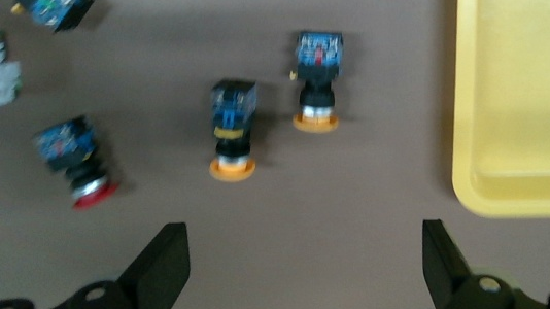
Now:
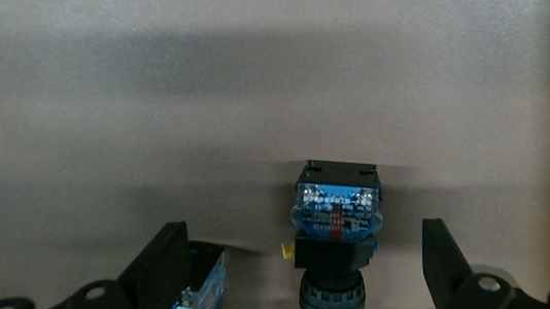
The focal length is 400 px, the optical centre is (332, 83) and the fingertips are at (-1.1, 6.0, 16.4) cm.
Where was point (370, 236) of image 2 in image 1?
[336, 63]
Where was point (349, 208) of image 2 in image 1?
[325, 47]
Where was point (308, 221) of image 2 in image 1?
[304, 56]
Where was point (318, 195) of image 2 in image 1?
[309, 40]
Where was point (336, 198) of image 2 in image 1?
[318, 41]
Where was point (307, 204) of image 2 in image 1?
[303, 47]
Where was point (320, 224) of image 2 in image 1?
[310, 56]
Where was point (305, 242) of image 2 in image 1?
[302, 67]
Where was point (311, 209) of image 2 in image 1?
[306, 49]
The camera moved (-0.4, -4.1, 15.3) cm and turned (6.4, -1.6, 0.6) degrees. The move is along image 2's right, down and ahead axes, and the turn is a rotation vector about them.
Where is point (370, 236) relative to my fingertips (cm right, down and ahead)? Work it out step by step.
In image 1: (336, 63)
Lens distortion: small
Without the rotation = (336, 63) rotated by (-6.4, 1.6, -0.6) degrees = (347, 108)
Shift in y = 108 − 236 = -128 px
Pixels from centre = 108 − 83 = 25 px
Depth = (focal length × move down − pixels from centre × move ahead) ÷ shift = (400 × (-4.1) − 25 × 15.3) ÷ (-128) = (-1640 − 382.5) ÷ (-128) = -2022.5 ÷ (-128) = 15.8 cm
Right of the camera = (x − centre x) × depth ÷ focal length = (370 − 332) × 15.8 ÷ 400 = 1.5 cm
Down from the camera = (y − centre y) × depth ÷ focal length = (236 − 83) × 15.8 ÷ 400 = 6.0 cm
Offset = (right, down, depth) − fingertips = (1.5, 6.0, 15.8) − (-1.1, 6.0, 16.4) = (2.6, 0.0, -0.6) cm
Would closing now pinch that exact spot? maybe
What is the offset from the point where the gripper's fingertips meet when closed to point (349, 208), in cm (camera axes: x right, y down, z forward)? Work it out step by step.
In image 1: (325, 47)
Lens distortion: small
Without the rotation = (325, 47) rotated by (-6.4, 1.6, -0.6) degrees = (336, 92)
Shift in y = 92 − 208 = -116 px
Pixels from centre = 92 − 83 = 9 px
Depth = (focal length × move down − pixels from centre × move ahead) ÷ shift = (400 × (-4.1) − 9 × 15.3) ÷ (-116) = (-1640 − 137.7) ÷ (-116) = -1777.7 ÷ (-116) = 15.3 cm
Right of the camera = (x − centre x) × depth ÷ focal length = (349 − 332) × 15.3 ÷ 400 = 0.7 cm
Down from the camera = (y − centre y) × depth ÷ focal length = (208 − 83) × 15.3 ÷ 400 = 4.8 cm
Offset = (right, down, depth) − fingertips = (0.7, 4.8, 15.3) − (-1.1, 6.0, 16.4) = (1.8, -1.2, -1.1) cm
Would closing now pinch that exact spot? maybe
